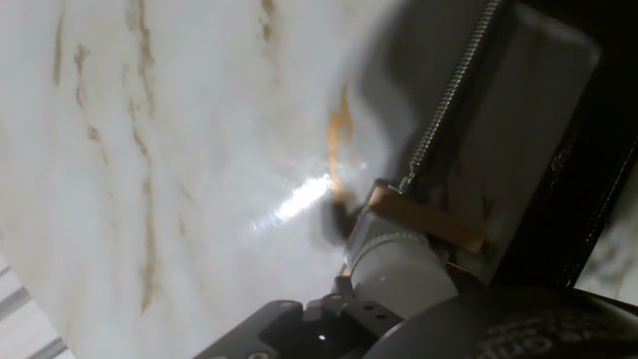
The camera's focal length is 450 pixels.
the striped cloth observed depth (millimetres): 330
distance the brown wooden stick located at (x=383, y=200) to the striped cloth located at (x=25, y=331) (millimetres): 278
